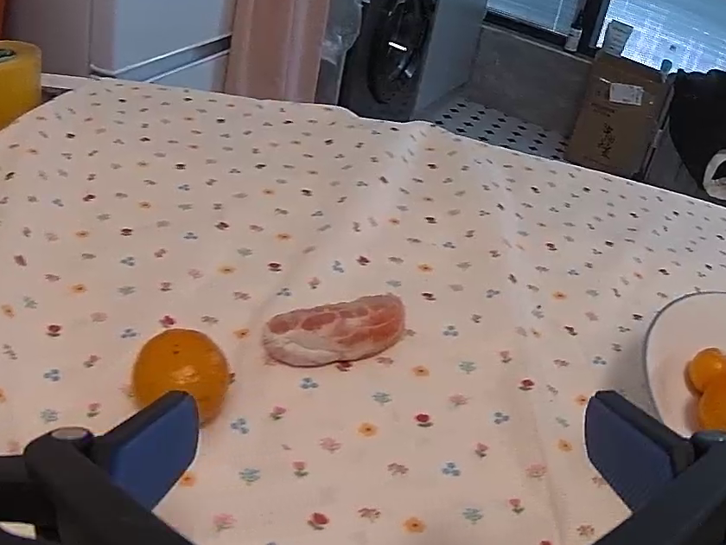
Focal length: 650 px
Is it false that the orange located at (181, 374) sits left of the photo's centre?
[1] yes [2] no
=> 2
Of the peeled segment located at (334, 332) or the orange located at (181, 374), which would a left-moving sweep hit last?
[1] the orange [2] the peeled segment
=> 1
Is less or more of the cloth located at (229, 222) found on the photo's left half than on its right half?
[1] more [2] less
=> 1
